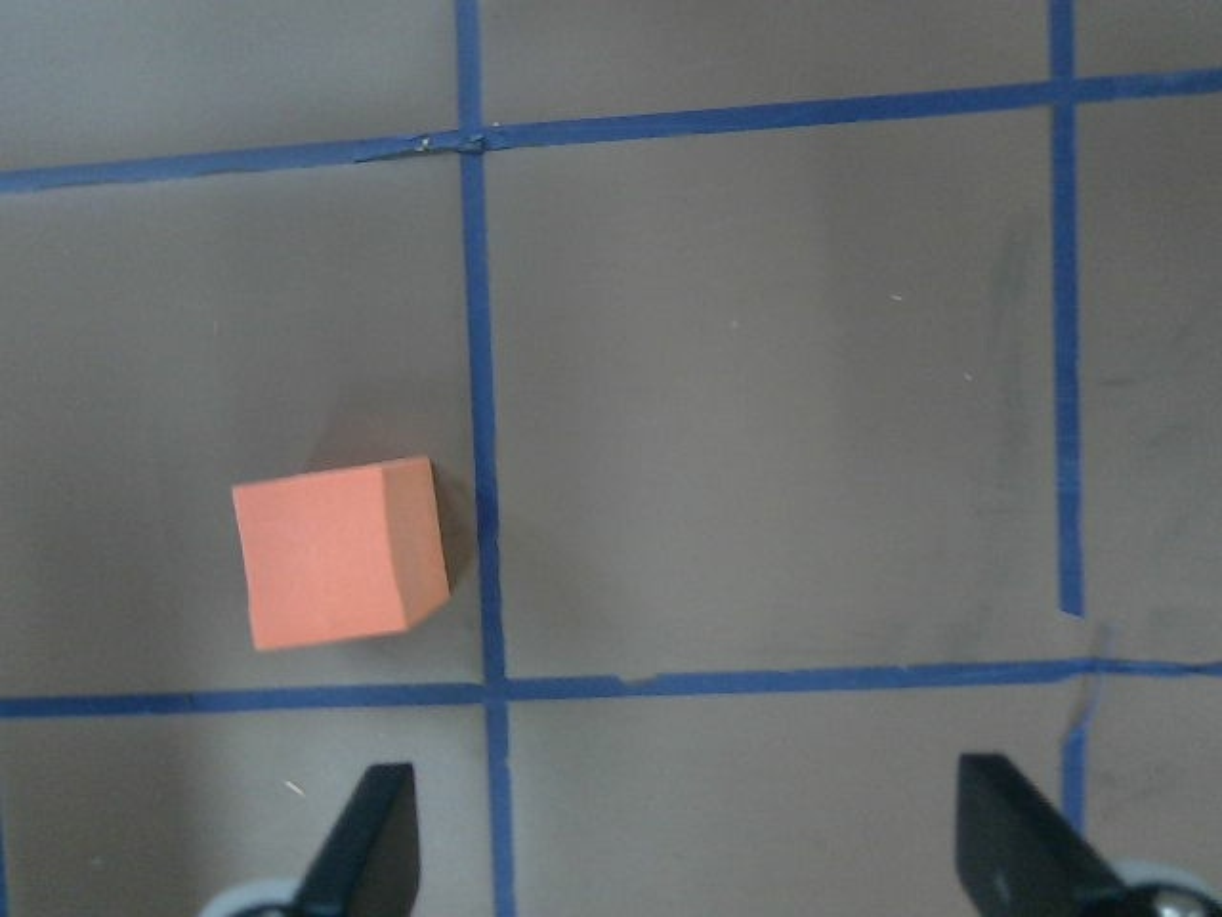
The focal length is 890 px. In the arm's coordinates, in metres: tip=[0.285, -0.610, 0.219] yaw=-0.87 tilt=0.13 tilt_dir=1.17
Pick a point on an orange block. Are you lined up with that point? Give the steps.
Orange block: pixel (340, 545)
Spot straight below the gripper: (679, 603)
Offset right in the picture ≈ -0.122 m
Offset up in the picture ≈ 0.031 m
Picture right, in the arm's axes = (cos(yaw), sin(yaw)) = (cos(-0.87), sin(-0.87)) = (0.645, -0.764)
Picture up, in the arm's axes = (-sin(yaw), cos(yaw)) = (0.764, 0.645)
Move = offset right × picture right + offset up × picture up = -0.122 × (0.645, -0.764) + 0.031 × (0.764, 0.645) = (-0.055, 0.113) m
Target = tip + move = (0.285, -0.610) + (-0.055, 0.113) = (0.230, -0.497) m
Distance to move = √((-0.055)² + 0.113²) = 0.126 m
Lined up (within 0.02 m)? 0.126 ≥ 0.02, so no
